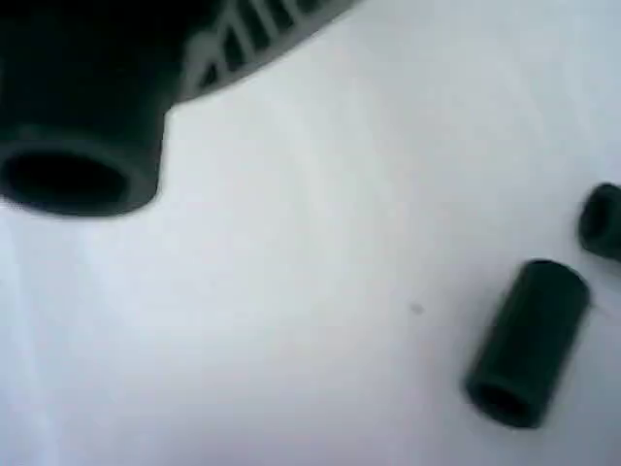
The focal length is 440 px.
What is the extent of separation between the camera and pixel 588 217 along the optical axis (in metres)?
0.21

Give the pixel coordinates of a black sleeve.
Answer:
(79, 154)

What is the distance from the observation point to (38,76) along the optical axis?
53mm

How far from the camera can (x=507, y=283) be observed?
0.23 m

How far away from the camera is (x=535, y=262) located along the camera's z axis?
8.55 inches

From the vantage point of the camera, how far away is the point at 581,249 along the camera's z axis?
0.709ft

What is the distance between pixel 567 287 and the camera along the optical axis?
212 mm

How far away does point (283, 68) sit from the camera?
7.77 inches

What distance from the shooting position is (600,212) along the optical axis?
209mm
